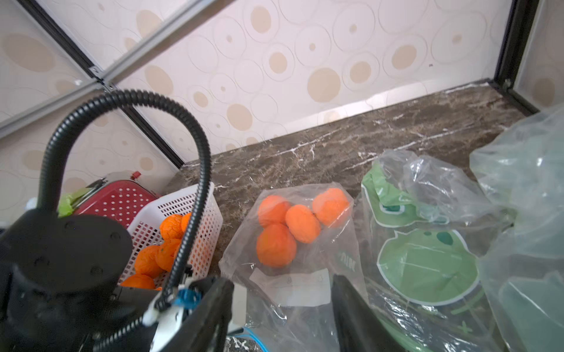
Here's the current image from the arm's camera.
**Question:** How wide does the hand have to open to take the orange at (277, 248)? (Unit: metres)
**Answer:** 0.076 metres

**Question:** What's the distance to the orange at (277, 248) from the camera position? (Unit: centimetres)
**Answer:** 35.5 centimetres

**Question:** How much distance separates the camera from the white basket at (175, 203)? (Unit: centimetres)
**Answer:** 54.7 centimetres

